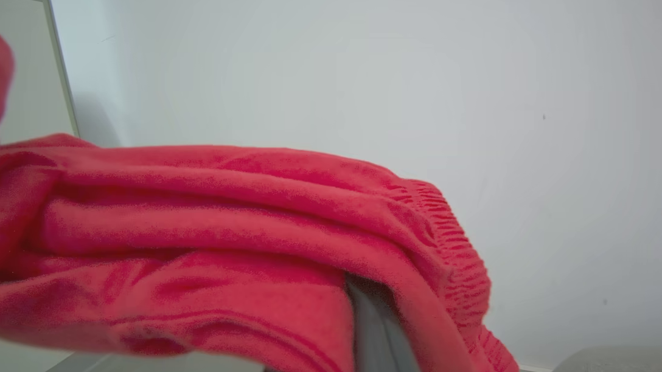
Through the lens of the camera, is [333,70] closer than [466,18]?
No

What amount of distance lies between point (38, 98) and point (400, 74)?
78.1 centimetres

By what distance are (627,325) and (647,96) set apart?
418mm

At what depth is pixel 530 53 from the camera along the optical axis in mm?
475

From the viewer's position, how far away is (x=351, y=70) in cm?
59.7

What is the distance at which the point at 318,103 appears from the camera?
0.639 m

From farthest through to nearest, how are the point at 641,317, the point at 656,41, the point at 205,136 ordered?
the point at 205,136 → the point at 641,317 → the point at 656,41

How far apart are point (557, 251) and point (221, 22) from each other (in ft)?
2.711

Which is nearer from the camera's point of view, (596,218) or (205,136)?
(596,218)

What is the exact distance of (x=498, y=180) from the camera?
534 millimetres

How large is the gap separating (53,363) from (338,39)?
966mm

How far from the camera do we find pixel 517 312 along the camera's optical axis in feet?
1.872

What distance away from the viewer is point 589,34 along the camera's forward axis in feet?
1.440

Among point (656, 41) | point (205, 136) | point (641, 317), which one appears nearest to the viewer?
point (656, 41)

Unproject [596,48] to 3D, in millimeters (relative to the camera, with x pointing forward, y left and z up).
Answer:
(438, -404, 211)

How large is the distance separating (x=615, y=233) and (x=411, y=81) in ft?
1.479

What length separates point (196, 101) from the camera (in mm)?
761

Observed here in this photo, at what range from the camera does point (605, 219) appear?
1.564 feet

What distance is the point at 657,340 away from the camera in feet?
1.554

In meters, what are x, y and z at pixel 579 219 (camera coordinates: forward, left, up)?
(0.493, -0.441, -0.057)

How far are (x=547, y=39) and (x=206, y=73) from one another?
682 millimetres

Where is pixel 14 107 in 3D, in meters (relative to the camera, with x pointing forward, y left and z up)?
(0.638, 0.659, 0.165)
